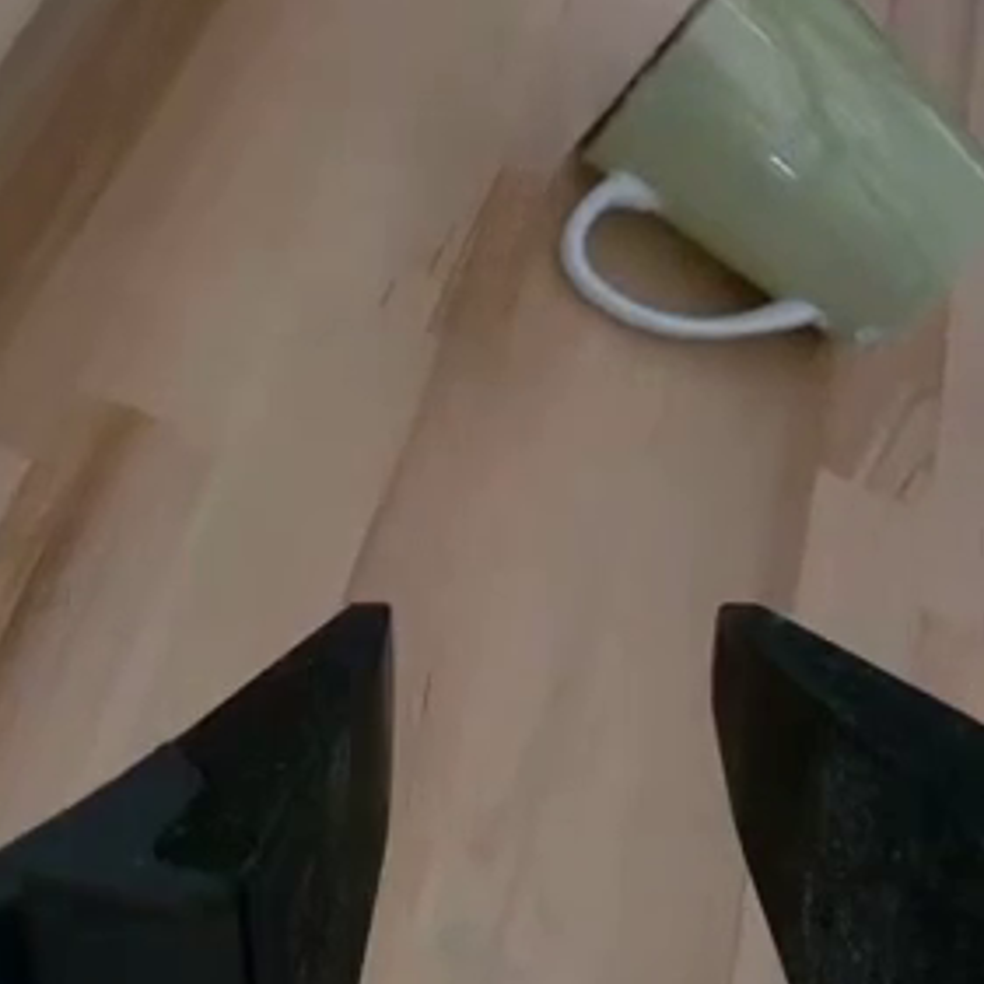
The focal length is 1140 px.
- Suppose the left side of the image were blacked out. Would the pale yellow-green mug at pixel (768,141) be hidden?
- No
- If you pull the pale yellow-green mug toward the centre of the photo, on which side of it are you, right or left?
- Left
